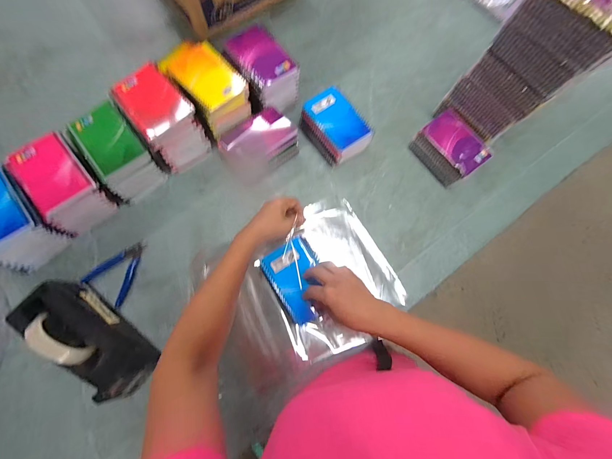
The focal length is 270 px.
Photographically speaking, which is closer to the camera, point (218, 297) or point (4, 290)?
point (218, 297)

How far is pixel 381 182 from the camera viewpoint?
568mm

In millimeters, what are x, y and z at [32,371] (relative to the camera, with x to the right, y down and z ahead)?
(-490, 255, 477)

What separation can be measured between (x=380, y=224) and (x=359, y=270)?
101 mm

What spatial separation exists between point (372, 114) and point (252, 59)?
27.9 cm

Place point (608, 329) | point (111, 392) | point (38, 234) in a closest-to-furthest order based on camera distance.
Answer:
point (111, 392) → point (38, 234) → point (608, 329)

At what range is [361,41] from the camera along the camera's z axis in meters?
0.673

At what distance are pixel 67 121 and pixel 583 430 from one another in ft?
2.659

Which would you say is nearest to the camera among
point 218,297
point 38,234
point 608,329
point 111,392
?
point 218,297

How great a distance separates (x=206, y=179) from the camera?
555 millimetres

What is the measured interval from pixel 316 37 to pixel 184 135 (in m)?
0.435

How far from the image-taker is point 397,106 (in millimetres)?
614

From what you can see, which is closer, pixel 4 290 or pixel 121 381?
pixel 121 381

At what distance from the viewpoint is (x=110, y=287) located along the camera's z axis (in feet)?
1.632

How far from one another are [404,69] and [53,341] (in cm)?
85.5

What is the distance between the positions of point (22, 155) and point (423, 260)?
0.733m

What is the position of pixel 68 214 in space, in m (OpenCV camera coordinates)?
(-0.414, -0.027, 0.465)

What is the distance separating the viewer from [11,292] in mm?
494

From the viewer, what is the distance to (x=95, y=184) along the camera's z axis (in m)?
0.449

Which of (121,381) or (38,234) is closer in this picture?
(121,381)

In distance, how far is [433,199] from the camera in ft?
1.856

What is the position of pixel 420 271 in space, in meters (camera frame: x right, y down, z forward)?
(0.225, 0.082, 0.523)

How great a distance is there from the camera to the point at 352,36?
676 millimetres
